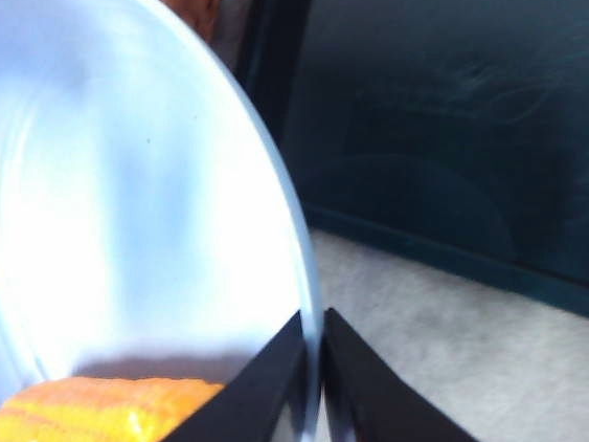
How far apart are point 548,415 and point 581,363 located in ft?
0.076

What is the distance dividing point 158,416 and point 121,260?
0.224ft

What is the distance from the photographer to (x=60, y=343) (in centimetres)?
19.7

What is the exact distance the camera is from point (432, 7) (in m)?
0.214

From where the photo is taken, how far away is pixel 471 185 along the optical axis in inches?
7.77

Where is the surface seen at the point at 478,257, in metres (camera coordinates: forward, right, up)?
(0.192, 0.076, -0.015)

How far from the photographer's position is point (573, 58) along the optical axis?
178 mm

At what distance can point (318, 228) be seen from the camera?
240 mm

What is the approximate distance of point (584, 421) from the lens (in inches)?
6.66

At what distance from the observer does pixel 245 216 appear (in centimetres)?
13.6

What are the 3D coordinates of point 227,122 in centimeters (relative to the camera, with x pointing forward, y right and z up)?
(13.0, -1.8, 2.7)

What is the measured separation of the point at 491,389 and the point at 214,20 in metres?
0.255

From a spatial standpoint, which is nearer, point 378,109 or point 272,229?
point 272,229

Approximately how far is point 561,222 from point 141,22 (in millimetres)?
160

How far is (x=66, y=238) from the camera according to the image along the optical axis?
0.194m

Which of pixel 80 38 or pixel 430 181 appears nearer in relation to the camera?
pixel 80 38

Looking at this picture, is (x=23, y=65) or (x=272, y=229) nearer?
(x=272, y=229)

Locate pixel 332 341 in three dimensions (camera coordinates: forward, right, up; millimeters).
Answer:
(100, 8, -26)

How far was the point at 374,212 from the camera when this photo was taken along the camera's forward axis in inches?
8.77

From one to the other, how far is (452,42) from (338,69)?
5.9 cm

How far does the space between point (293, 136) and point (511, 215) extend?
0.119m

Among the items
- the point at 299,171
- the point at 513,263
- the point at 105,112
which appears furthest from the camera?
the point at 299,171

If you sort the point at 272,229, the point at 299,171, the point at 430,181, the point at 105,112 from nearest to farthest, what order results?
the point at 272,229
the point at 105,112
the point at 430,181
the point at 299,171
